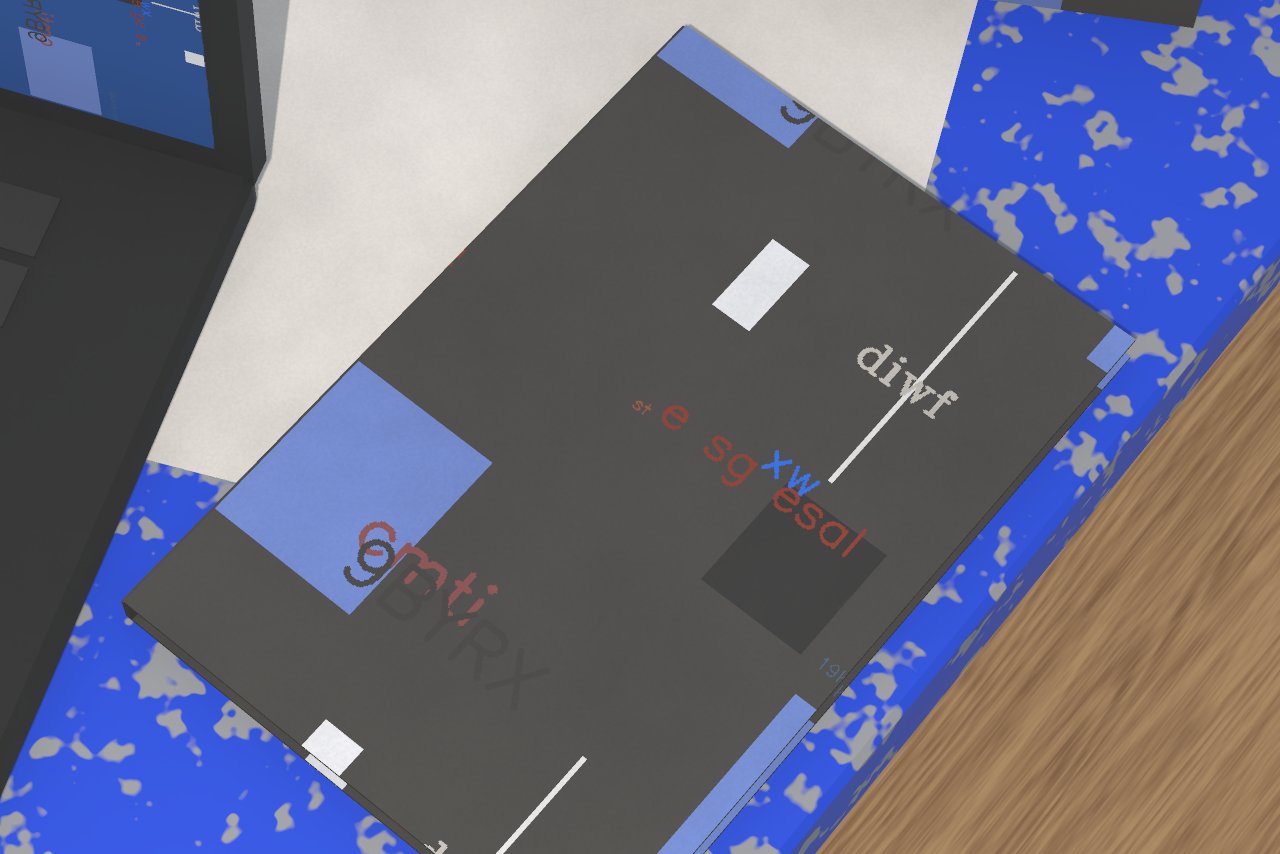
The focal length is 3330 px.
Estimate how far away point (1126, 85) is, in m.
0.80
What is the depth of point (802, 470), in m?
0.74
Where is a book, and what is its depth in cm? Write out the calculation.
Pixel: (632, 480)
Opposite edges: (351, 798), (892, 169)
Apparent size = √((892 - 351)² + (798 - 169)²) = 830 px
Actual size ≈ 19.4 cm
Depth = focal length × actual size / apparent size = 3330 × 19.4 / 830 = 77.8 cm
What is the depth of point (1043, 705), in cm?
148.1
